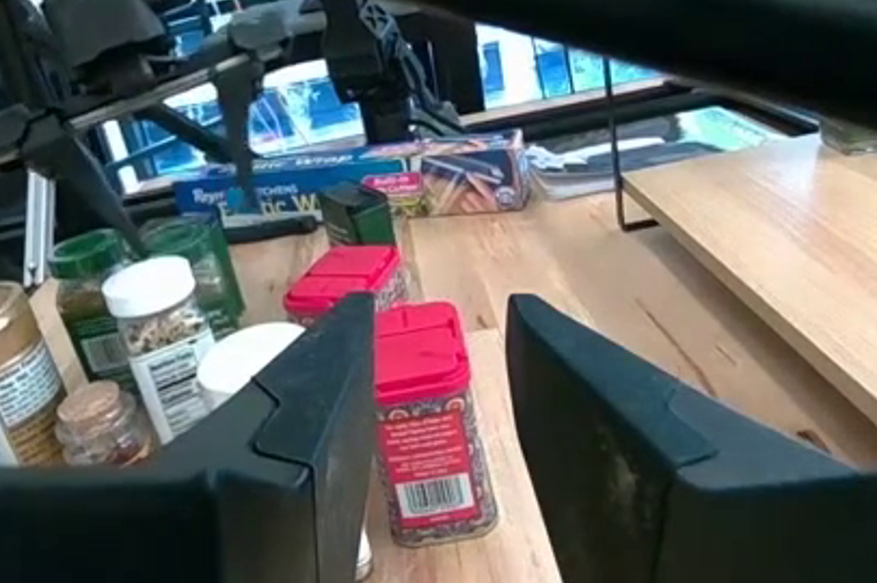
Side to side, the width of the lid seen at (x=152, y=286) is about 42 mm.
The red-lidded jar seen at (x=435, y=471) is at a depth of 282 mm.
